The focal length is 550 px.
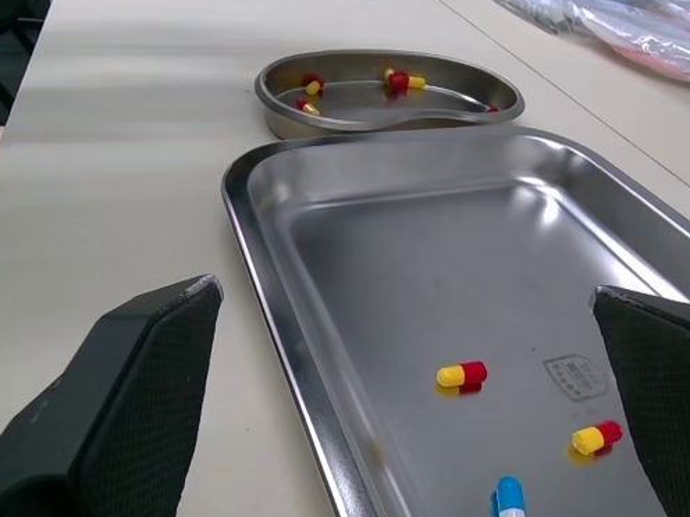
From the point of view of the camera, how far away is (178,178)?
0.981ft

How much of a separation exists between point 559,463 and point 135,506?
0.152m

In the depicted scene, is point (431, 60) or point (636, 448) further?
point (431, 60)

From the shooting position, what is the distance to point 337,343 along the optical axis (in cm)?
20.8

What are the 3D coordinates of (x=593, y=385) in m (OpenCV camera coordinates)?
(0.096, 0.049, 0.205)

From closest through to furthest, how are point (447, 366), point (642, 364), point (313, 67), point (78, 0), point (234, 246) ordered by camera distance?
1. point (642, 364)
2. point (447, 366)
3. point (234, 246)
4. point (313, 67)
5. point (78, 0)

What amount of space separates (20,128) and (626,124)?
1.428 feet

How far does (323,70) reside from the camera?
0.384 metres

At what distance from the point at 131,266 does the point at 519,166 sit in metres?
0.217

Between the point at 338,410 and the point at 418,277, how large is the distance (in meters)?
0.106

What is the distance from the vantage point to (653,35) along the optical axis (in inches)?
20.69

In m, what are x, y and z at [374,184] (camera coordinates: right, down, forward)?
(0.016, -0.040, 0.291)

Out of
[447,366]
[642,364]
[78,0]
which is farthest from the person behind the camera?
[78,0]

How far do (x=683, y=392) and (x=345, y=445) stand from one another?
0.304 feet

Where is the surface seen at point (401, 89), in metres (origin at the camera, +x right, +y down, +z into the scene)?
(0.043, -0.128, 0.410)

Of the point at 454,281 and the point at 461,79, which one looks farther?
the point at 461,79

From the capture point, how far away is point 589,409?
196mm

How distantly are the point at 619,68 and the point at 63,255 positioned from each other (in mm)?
549

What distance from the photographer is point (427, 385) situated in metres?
0.197

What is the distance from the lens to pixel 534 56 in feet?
1.784

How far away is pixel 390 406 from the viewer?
187 mm

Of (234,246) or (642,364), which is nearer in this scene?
(642,364)

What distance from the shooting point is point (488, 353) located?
214 millimetres
